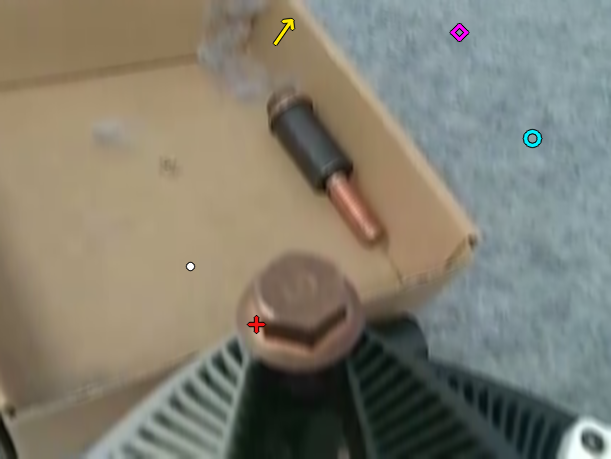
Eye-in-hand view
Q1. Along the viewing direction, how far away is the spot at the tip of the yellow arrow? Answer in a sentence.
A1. The spot at the tip of the yellow arrow appears at a camera distance of 0.310 meters.

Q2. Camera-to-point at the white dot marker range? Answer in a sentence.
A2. From the lens, the point at the white dot marker is about 0.248 meters away.

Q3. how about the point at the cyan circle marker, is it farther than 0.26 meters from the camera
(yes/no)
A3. Yes.

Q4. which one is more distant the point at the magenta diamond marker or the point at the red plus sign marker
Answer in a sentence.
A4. Comparing how far the point at the magenta diamond marker and the point at the red plus sign marker are from the camera, the farther is the point at the magenta diamond marker.

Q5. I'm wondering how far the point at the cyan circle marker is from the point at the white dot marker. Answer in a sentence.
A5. The point at the cyan circle marker lies at a distance from the point at the white dot marker of about 0.210 meters.

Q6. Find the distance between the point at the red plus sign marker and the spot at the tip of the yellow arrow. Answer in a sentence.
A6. Going straight from the point at the red plus sign marker to the spot at the tip of the yellow arrow covers 0.228 meters.

